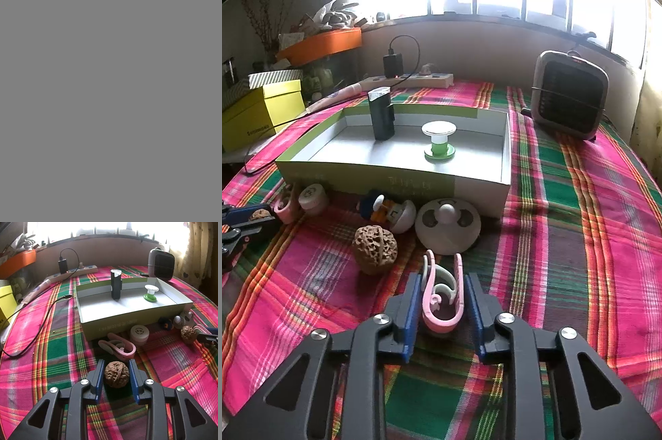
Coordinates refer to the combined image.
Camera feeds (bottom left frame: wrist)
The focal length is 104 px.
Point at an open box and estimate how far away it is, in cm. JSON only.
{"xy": [133, 319], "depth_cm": 15.1}
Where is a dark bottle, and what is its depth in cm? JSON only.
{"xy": [115, 284], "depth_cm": 20.2}
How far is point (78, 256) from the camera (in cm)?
43.2
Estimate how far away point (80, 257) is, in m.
0.442
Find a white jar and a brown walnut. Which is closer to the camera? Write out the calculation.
White jar: pixel (139, 334), depth ≈ 13.9 cm
Brown walnut: pixel (116, 376), depth ≈ 9.9 cm
Depths: 9.9 < 13.9
Closer: brown walnut
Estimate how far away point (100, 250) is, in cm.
45.0
